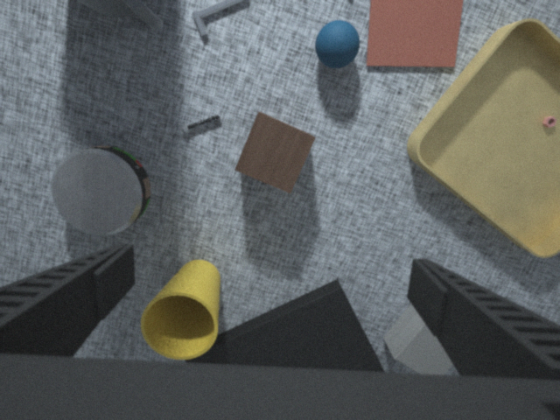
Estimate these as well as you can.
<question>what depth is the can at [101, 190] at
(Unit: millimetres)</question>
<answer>It's 344 millimetres away.</answer>
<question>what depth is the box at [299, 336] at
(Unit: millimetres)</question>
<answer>It's 405 millimetres away.</answer>
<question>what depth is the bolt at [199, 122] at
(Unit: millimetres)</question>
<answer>It's 359 millimetres away.</answer>
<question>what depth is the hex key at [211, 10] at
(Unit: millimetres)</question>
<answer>It's 333 millimetres away.</answer>
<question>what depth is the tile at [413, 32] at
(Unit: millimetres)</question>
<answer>It's 343 millimetres away.</answer>
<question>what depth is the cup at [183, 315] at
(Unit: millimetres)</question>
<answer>It's 376 millimetres away.</answer>
